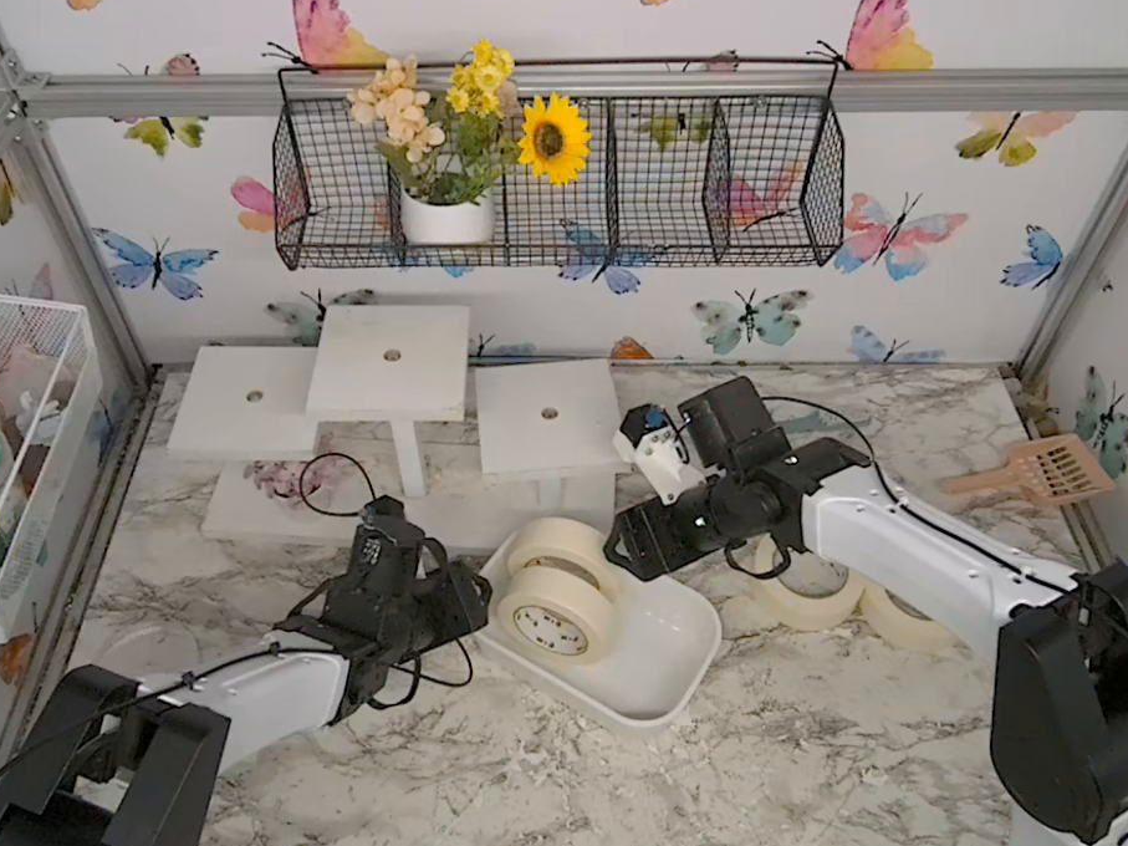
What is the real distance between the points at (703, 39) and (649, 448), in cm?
42.3
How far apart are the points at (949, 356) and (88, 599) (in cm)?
111.1
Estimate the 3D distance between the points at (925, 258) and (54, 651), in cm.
111.1
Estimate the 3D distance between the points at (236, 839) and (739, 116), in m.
0.852
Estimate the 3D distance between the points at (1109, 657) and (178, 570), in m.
0.889
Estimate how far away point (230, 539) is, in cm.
106.6
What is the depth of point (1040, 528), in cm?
108.2
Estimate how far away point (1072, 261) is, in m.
1.133
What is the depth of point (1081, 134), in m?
1.009
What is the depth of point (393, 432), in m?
0.998
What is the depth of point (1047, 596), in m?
0.523
